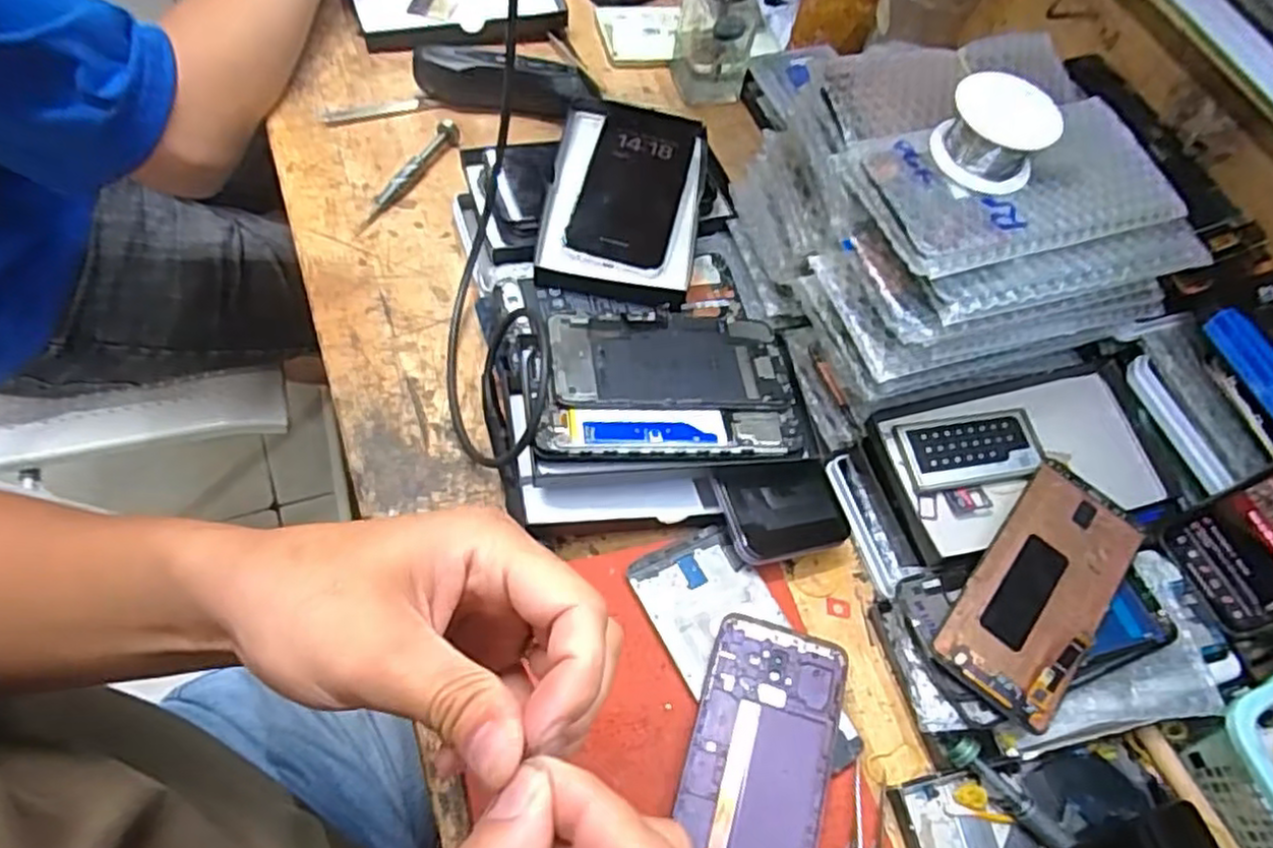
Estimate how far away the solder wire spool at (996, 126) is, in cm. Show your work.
Opposite edges: (1026, 80), (967, 192)
Physical span parallel to the image plane ≈ 6.4 cm
Span in the image = √((1026 − 967)² + (192 − 80)²) = 127 px
Focal length ≈ 730 px
Depth = focal length × physical span / span in the image = 730 × 6.4 / 127 = 36.8 cm
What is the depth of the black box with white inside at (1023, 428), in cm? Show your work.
Opposite edges: (890, 499), (1136, 430)
Physical span parallel to the image plane ≈ 15.8 cm
Span in the image = √((1136 − 890)² + (499 − 430)²) = 255 px
Depth = focal length × physical span / span in the image = 730 × 15.8 / 255 = 45.2 cm
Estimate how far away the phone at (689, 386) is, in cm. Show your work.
Opposite edges: (536, 439), (810, 439)
Physical span parallel to the image plane ≈ 16.6 cm
Span in the image = 810 − 536 = 274 px
Depth = focal length × physical span / span in the image = 730 × 16.6 / 274 = 44.2 cm
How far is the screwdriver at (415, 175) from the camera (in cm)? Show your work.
Opposite edges: (458, 128), (360, 226)
Physical span parallel to the image plane ≈ 10.5 cm
Span in the image = √((458 − 360)² + (226 − 128)²) = 139 px
Depth = focal length × physical span / span in the image = 730 × 10.5 / 139 = 55.1 cm
